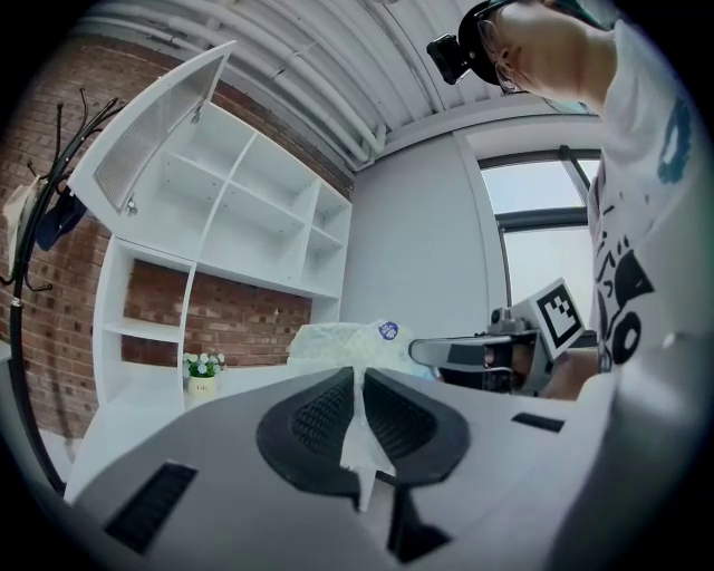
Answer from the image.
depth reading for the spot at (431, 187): 1116 millimetres
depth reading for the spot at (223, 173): 626 millimetres
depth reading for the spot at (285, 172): 799 millimetres
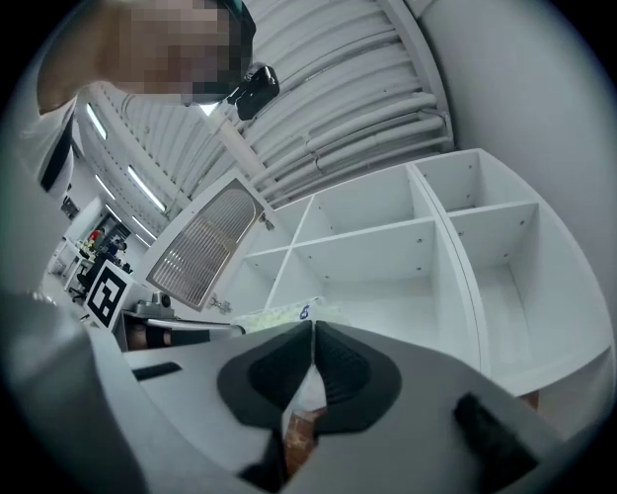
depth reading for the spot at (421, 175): 365 millimetres
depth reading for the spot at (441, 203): 474 millimetres
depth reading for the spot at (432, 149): 810 millimetres
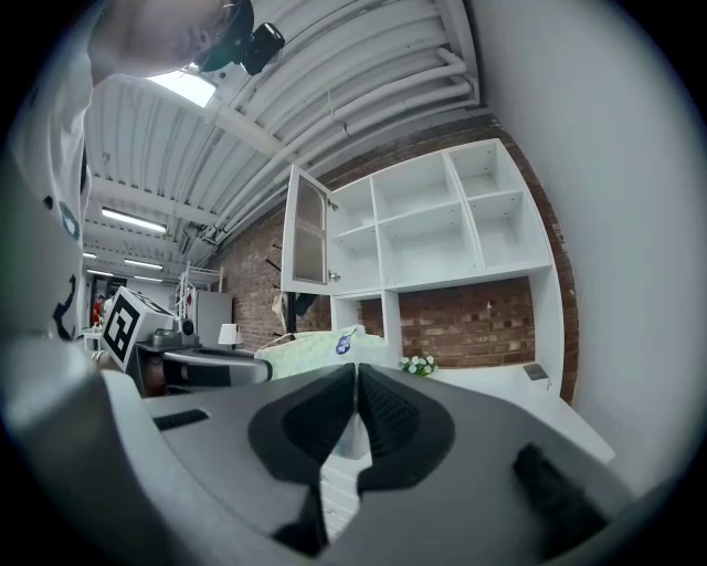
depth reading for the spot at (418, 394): 66 millimetres
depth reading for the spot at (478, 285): 778 millimetres
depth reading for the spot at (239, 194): 1567 millimetres
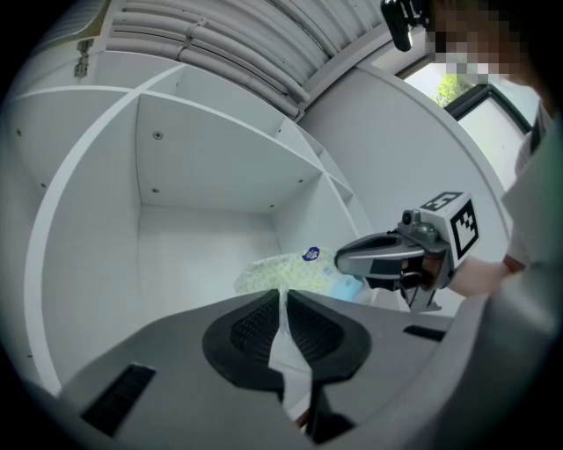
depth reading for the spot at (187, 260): 249 millimetres
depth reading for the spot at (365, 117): 739 millimetres
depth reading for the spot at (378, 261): 124 millimetres
